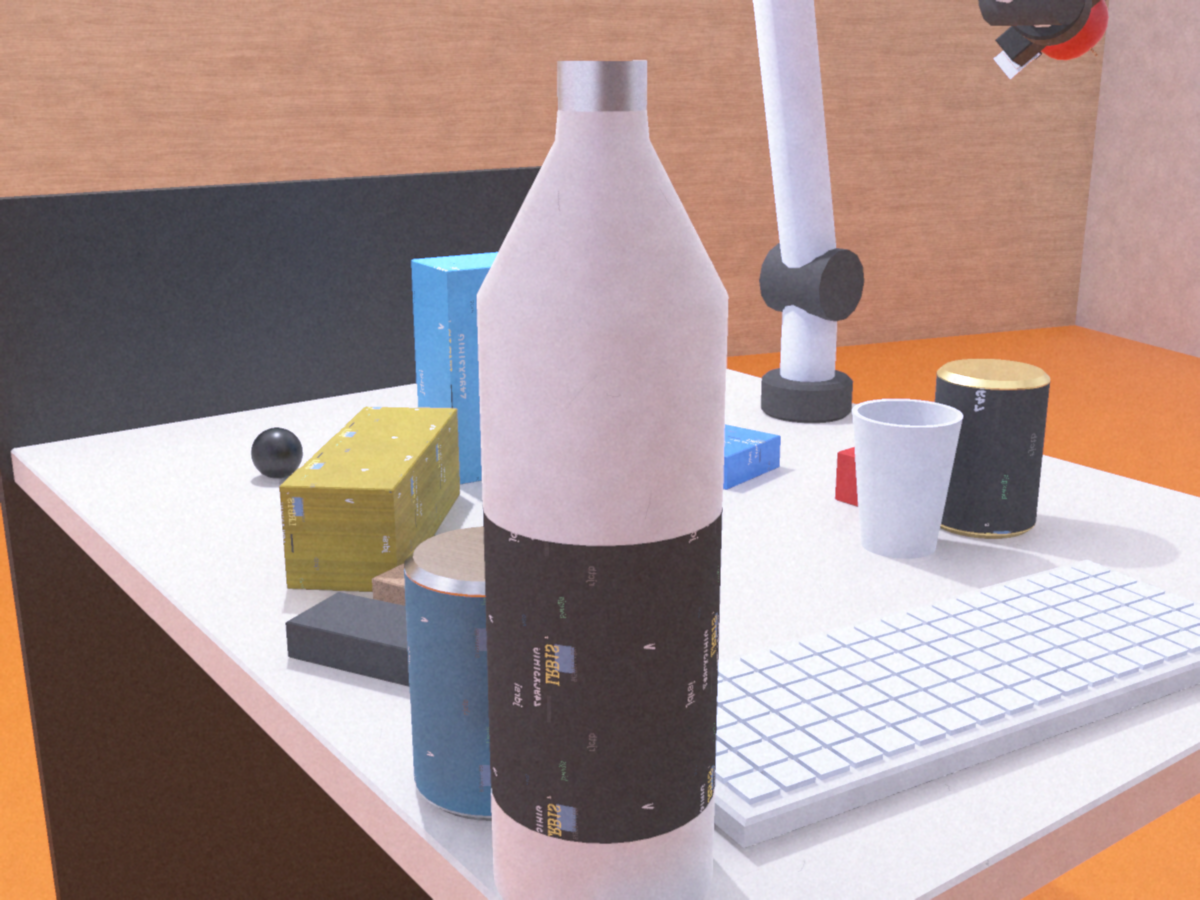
distance camera to the box located at [369, 497]: 0.777 m
shallower of the bottle located at [602, 515] and the can located at [994, 446]: The bottle
depth reading for the cup located at [903, 473]: 0.825 m
deeper object, pixel [981, 404] vs pixel [436, 75]: Pixel [436, 75]
more distant: pixel [355, 27] or pixel [895, 292]: Pixel [895, 292]
